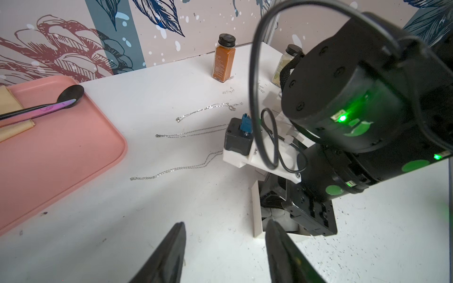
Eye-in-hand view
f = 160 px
**In gripper-forward terms, how far away is the black spoon from the tips? A rough figure will do.**
252 millimetres

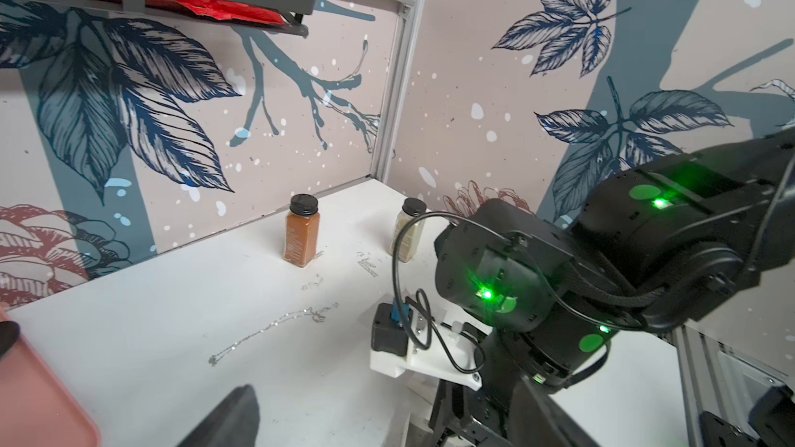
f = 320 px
**In gripper-forward terms, how far away is the amber jar seen at (301, 230) from the tips? A rough figure will do.**
373 millimetres

